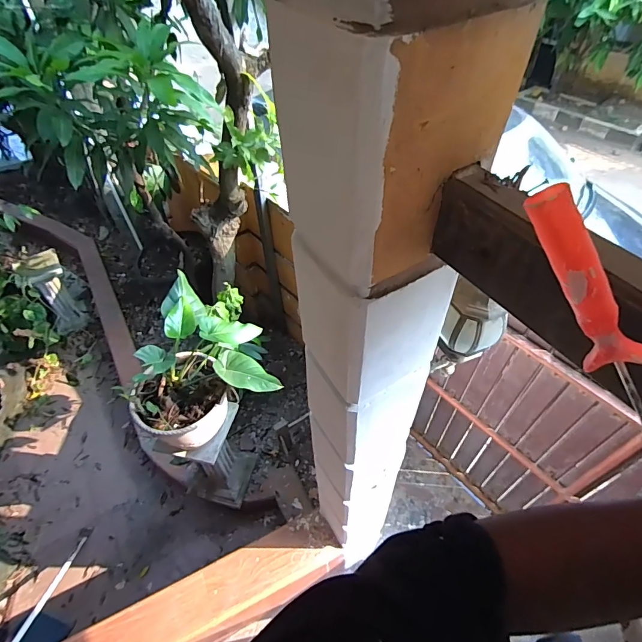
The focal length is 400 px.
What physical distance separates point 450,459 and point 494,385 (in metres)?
0.802

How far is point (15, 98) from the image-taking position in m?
1.328

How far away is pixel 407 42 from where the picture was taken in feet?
1.052

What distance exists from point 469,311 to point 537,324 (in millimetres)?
413

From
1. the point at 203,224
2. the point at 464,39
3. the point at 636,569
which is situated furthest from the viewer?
the point at 203,224

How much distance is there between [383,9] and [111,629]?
6.666 feet

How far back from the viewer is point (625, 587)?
273mm

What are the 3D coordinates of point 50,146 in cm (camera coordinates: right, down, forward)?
(-94.6, -61.0, 139.7)

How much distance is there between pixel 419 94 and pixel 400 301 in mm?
287

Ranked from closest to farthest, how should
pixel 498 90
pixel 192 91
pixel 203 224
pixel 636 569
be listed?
1. pixel 636 569
2. pixel 498 90
3. pixel 192 91
4. pixel 203 224

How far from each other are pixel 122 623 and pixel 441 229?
186.3 centimetres

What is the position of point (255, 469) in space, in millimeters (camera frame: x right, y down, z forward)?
(-355, 809, 2175)

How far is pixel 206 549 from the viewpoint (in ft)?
6.952

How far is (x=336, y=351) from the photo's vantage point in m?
0.673

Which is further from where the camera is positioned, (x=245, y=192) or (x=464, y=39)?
(x=245, y=192)

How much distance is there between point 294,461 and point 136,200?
69.33 inches

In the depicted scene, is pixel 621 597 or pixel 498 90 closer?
pixel 621 597

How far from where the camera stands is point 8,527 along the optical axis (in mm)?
2184

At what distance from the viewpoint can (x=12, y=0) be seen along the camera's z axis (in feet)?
4.272

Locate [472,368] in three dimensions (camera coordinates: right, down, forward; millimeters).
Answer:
(727, 226, 1916)

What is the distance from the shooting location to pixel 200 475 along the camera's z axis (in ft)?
6.865

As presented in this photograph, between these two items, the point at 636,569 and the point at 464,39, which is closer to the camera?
the point at 636,569

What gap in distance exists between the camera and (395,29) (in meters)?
0.318
